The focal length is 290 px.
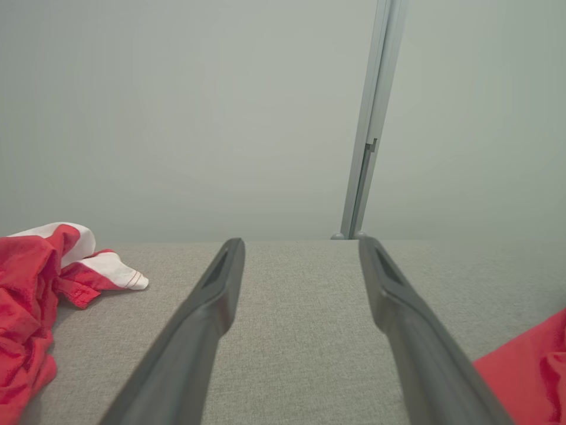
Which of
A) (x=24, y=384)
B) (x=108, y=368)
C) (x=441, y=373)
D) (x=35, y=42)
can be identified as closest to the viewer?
(x=441, y=373)

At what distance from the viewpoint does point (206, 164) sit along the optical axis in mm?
693

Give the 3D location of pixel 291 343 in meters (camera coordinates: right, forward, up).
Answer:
(0.008, 0.270, -0.120)

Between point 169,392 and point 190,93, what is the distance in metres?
0.659

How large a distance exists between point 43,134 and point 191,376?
75.7cm

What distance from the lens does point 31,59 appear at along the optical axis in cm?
56.5

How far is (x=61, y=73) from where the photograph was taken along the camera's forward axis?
582 millimetres

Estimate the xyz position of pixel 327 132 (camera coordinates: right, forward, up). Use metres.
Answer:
(0.107, 0.697, 0.192)

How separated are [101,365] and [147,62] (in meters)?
0.561

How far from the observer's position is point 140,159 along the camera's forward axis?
0.669 m

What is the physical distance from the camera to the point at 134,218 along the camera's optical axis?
0.723 metres

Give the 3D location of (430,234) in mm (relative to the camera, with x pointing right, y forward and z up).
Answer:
(455, 871, -68)

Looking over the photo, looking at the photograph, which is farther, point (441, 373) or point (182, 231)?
point (182, 231)

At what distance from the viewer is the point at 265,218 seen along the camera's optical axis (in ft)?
2.521

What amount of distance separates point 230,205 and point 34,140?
1.389 feet

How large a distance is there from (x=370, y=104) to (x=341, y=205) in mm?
266

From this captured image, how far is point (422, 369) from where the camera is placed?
0.059 meters

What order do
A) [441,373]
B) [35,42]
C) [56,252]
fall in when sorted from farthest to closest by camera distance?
[35,42]
[56,252]
[441,373]

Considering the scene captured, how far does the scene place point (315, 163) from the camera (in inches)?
28.55

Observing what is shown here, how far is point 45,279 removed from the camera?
0.908 ft

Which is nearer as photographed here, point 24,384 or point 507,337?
point 24,384

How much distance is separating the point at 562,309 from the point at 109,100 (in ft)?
2.740

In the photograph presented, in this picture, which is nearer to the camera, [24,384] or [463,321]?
[24,384]
